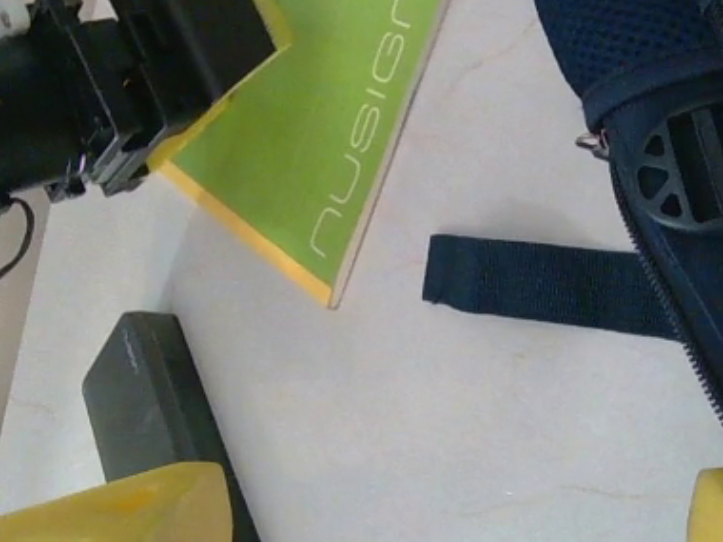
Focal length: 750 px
**Where in the image can you see the notebook?**
(322, 101)

**How far do you reckon the surface at (636, 191) is from the surface at (642, 303)?**
5.3 centimetres.

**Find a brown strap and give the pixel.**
Brown strap not found.

**Give a pixel on a loose bag strap, and its distance along the optical axis in cm.**
(548, 288), 23.4 centimetres

**The surface at (217, 141) — depth?**
40.2 centimetres.

